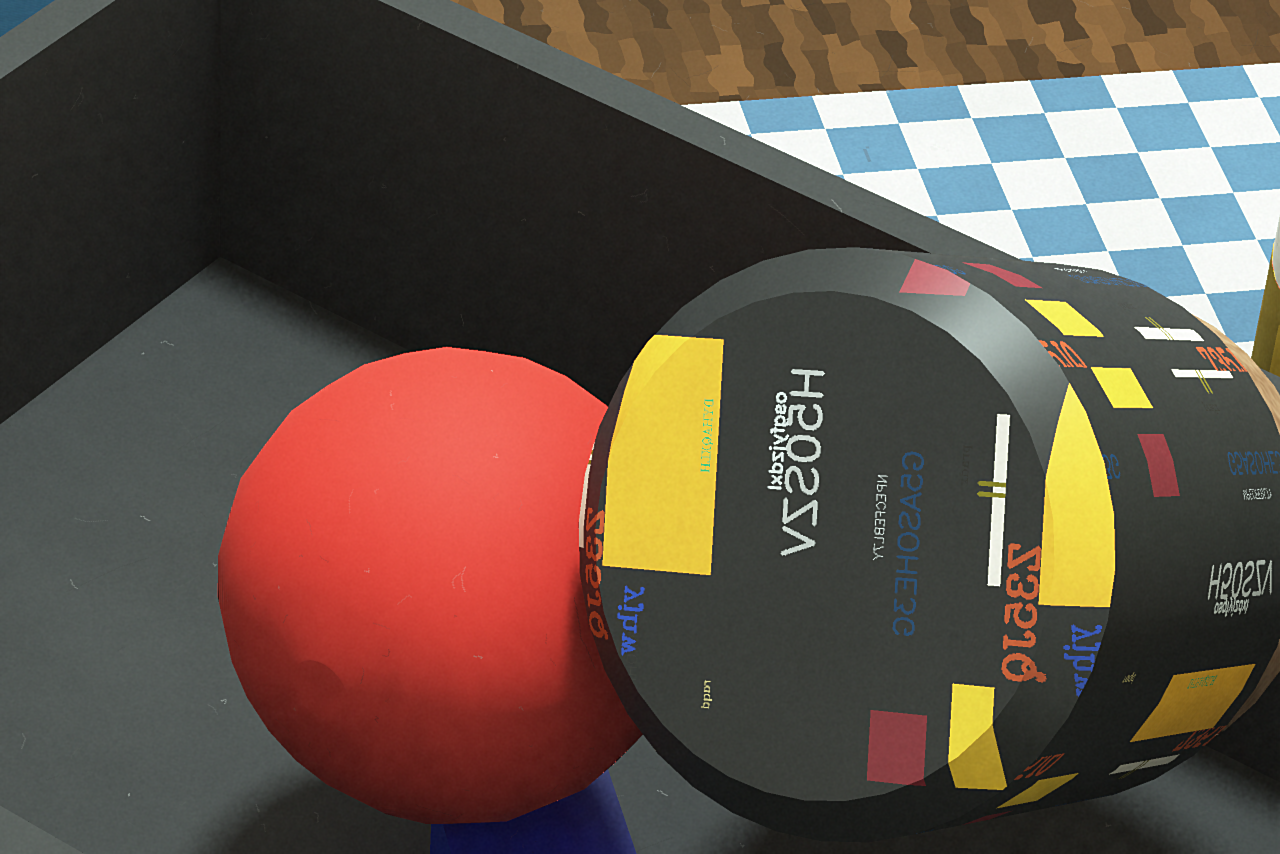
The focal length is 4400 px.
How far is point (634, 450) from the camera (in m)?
0.601
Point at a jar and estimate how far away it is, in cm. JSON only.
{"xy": [932, 539], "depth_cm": 58.0}
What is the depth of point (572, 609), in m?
0.620
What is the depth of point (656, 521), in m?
0.599
